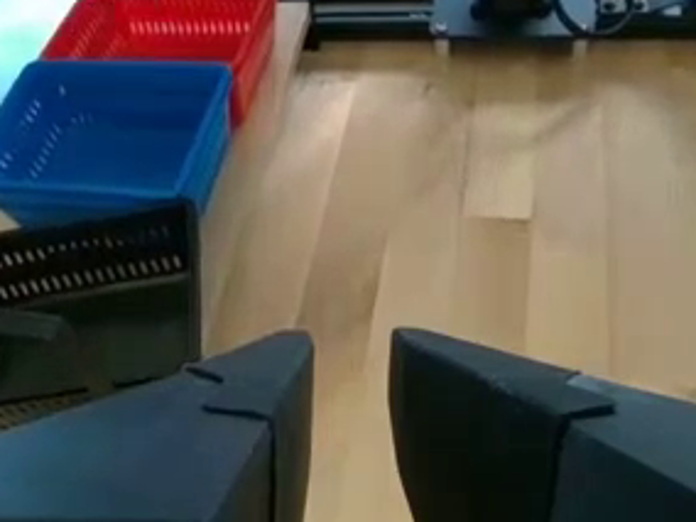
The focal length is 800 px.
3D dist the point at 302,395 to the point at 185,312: 40.0cm.
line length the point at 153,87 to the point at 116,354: 20.7cm.
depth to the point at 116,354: 46.4cm.
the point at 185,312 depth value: 47.7cm.
